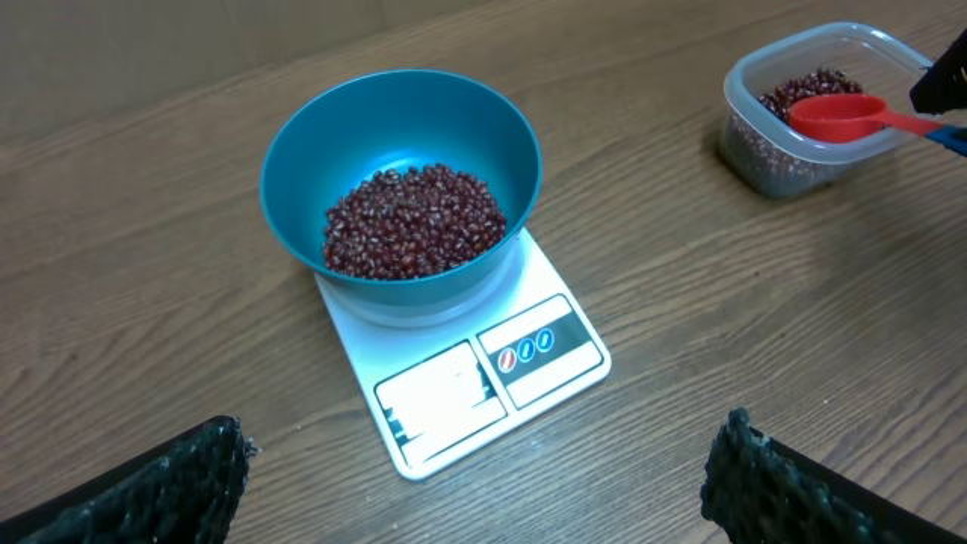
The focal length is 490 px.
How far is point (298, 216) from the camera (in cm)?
31.5
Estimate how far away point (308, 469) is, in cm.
30.3
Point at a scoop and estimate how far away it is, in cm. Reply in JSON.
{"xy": [834, 118], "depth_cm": 39.6}
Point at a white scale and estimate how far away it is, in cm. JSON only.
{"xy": [469, 363], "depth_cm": 31.6}
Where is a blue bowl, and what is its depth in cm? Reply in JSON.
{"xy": [401, 120], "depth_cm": 35.7}
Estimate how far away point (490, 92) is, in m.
0.32
